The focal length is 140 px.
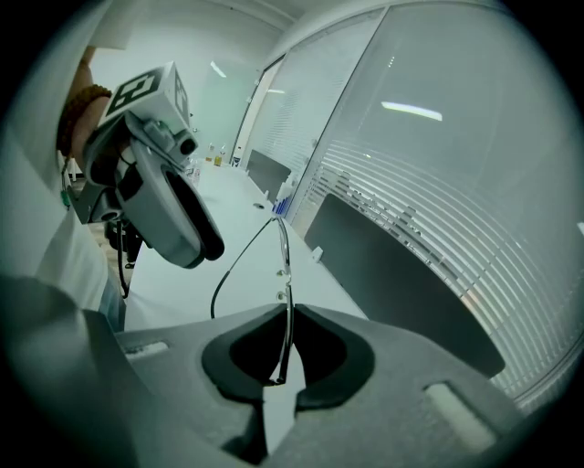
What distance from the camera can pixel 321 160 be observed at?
59.5cm

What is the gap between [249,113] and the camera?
1.548 metres

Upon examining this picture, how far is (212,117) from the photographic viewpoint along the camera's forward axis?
1.654 meters

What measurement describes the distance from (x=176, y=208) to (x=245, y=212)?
0.599 m

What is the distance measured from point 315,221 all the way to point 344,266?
0.703 ft

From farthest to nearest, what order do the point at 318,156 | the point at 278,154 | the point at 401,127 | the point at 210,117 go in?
the point at 210,117, the point at 278,154, the point at 318,156, the point at 401,127

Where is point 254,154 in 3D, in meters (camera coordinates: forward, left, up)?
(1.151, 0.354, 0.744)

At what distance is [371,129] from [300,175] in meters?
0.386

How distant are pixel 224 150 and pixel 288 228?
1.168 meters

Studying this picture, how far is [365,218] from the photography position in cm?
40.0

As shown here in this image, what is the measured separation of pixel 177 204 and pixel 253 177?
117.1cm

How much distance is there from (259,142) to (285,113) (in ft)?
1.260

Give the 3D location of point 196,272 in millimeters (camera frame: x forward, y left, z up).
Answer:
(299, 239, -97)

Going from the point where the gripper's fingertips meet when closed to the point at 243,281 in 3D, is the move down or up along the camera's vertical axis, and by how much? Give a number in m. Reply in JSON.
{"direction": "down", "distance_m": 0.071}

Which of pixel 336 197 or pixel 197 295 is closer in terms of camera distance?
pixel 197 295

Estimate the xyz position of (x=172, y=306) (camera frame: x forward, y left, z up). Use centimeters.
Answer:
(20.8, 24.2, -14.7)

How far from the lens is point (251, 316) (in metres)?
0.079

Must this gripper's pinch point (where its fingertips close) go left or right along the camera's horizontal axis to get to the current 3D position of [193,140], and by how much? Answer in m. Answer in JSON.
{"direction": "left", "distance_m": 0.101}

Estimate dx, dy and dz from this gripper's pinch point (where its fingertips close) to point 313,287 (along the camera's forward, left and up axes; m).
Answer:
(0.320, -0.075, -0.119)

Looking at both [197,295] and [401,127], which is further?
[401,127]

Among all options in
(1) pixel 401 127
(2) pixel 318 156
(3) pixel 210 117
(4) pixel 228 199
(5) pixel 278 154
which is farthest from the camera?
(3) pixel 210 117

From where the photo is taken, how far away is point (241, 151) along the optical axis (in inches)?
51.08

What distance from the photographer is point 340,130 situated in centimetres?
50.6

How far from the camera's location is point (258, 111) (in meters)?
1.242

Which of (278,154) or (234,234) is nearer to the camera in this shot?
(234,234)

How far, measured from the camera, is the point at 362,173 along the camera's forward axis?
0.448 m

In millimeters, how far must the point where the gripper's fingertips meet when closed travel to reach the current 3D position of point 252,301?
247
